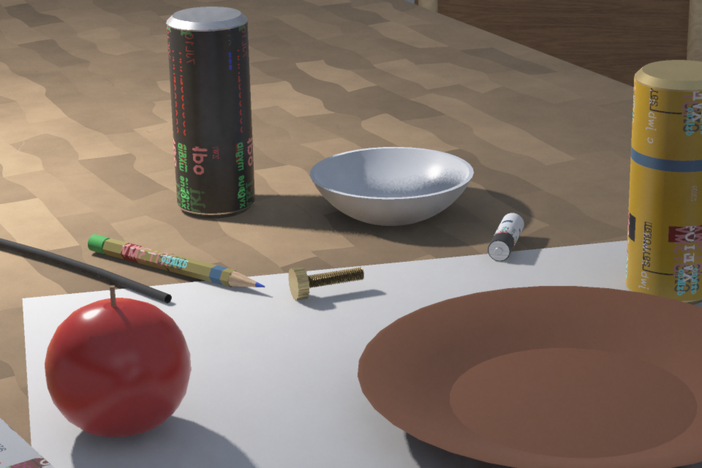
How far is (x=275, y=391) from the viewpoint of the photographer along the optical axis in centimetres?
85.6

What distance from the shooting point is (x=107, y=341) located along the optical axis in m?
0.78

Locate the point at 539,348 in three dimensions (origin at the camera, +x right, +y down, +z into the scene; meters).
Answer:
(0.101, 0.062, 0.890)

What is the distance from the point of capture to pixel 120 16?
1.67 m

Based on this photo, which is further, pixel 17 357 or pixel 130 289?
pixel 130 289

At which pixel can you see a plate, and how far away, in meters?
(545, 377), 0.856 meters

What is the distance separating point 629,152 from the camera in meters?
1.22

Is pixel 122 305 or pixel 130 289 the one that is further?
pixel 130 289

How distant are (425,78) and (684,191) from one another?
531 mm

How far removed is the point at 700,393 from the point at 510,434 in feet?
0.35

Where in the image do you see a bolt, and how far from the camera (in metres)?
[306,281], 0.960 metres

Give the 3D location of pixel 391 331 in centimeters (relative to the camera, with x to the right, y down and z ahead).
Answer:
(2.2, 5.2, 87.5)

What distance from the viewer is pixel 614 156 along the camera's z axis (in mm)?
1215

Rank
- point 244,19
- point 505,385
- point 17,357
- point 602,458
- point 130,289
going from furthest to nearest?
point 244,19
point 130,289
point 17,357
point 505,385
point 602,458

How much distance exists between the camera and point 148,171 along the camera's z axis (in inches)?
47.34

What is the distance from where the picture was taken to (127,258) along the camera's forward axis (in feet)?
3.38

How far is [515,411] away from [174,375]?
0.17 m

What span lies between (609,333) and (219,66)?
1.071 ft

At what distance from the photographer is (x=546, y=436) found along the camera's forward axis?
0.80 metres
